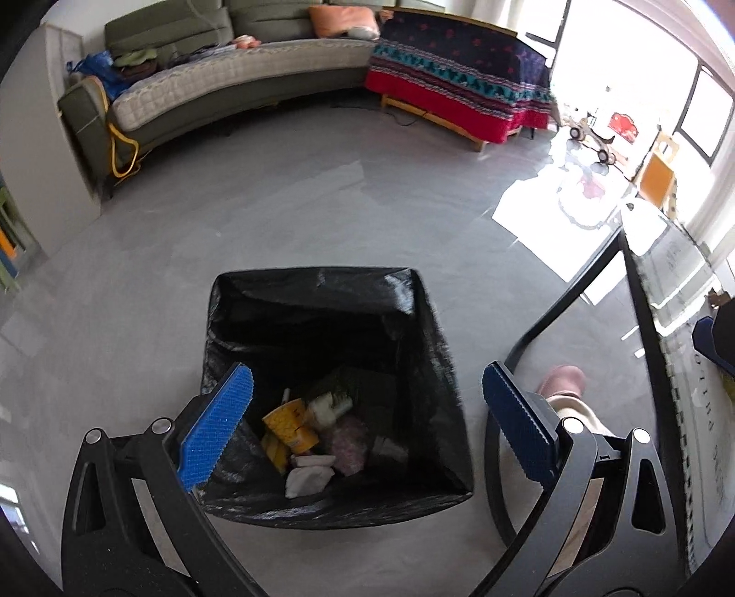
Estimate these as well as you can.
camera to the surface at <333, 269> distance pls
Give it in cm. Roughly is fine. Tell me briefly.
40 centimetres from the camera.
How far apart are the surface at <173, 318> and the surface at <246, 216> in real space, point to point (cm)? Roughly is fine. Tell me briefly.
About 38 centimetres apart.
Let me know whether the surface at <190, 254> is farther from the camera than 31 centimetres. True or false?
True.
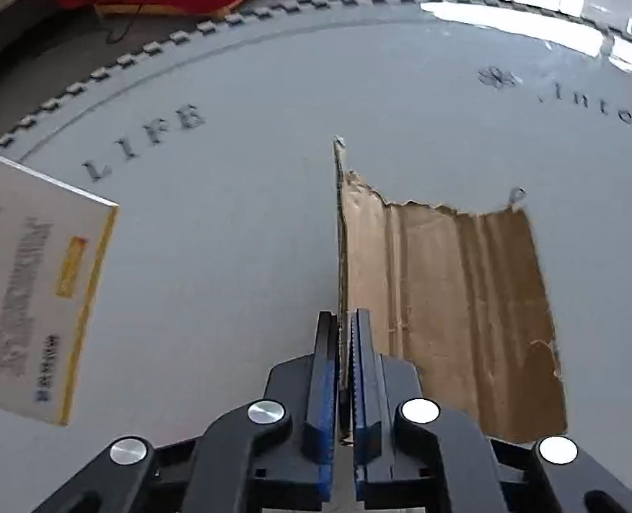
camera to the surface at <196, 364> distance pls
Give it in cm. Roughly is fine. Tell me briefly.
16 centimetres from the camera.
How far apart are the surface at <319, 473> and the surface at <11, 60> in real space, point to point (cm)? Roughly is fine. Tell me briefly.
About 200 centimetres apart.
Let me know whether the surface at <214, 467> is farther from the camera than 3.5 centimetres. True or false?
True.
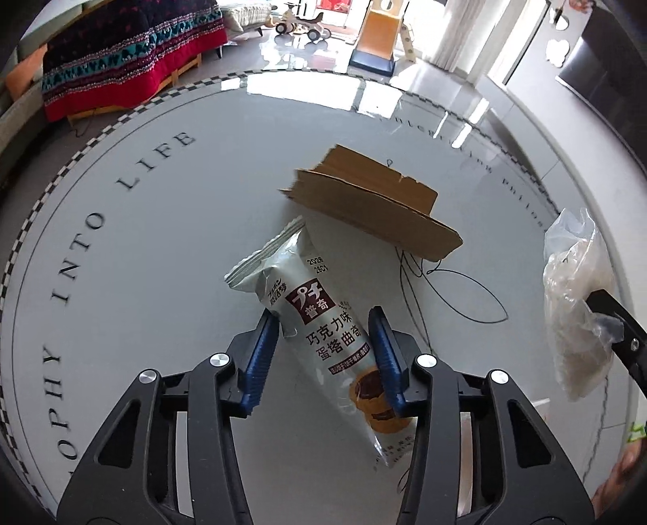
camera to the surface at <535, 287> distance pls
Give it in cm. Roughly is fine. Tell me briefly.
19 centimetres from the camera.
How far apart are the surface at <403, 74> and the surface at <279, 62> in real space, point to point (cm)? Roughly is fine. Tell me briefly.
About 110 centimetres apart.
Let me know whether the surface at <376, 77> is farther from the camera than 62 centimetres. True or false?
True.
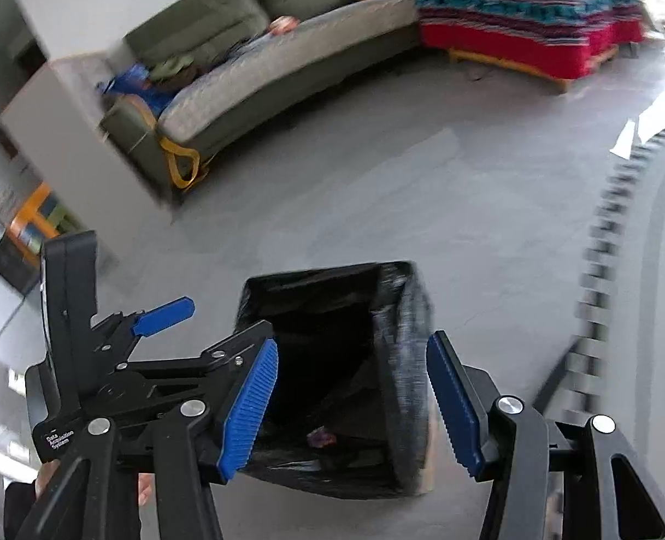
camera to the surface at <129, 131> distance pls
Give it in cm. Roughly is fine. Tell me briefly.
112 centimetres from the camera.
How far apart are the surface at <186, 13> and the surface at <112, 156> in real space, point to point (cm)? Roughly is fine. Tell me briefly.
About 101 centimetres apart.
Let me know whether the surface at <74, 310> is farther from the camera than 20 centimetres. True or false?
False.
